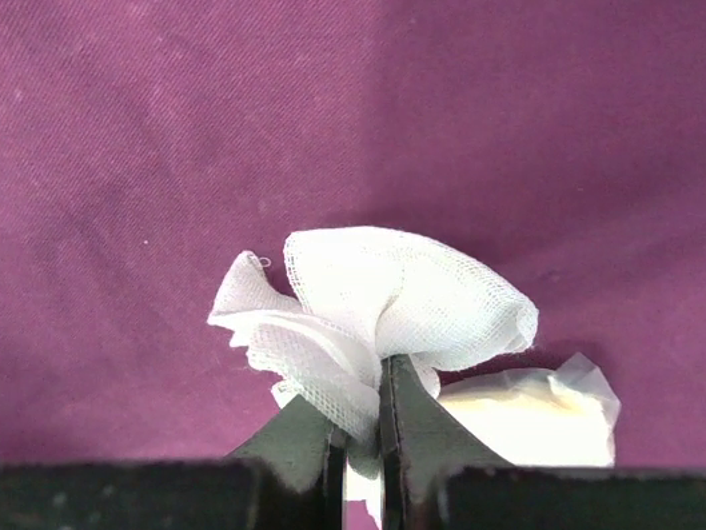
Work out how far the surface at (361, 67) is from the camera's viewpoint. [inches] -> Its depth is about 4.9 in.
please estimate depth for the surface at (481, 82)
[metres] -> 0.124 m, roughly.
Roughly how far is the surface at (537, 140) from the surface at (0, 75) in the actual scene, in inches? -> Estimated: 4.7 in.
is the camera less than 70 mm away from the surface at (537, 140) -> nope
